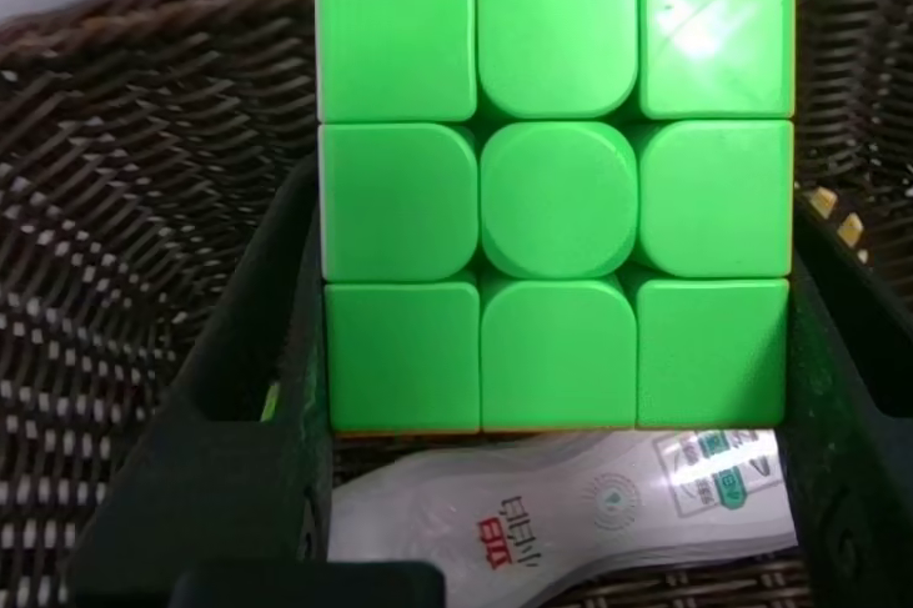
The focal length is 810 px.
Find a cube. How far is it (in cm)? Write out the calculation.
Location: (716, 4)
Opposite edges: (641, 39), (793, 39)
Size in the image = 793 - 641 = 152 px
Actual size ≈ 1.7 cm
Depth = focal length × actual size / size in the image = 810 × 1.7 / 152 = 9.1 cm
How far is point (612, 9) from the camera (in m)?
0.09
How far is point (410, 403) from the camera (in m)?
0.09
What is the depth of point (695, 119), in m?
0.09
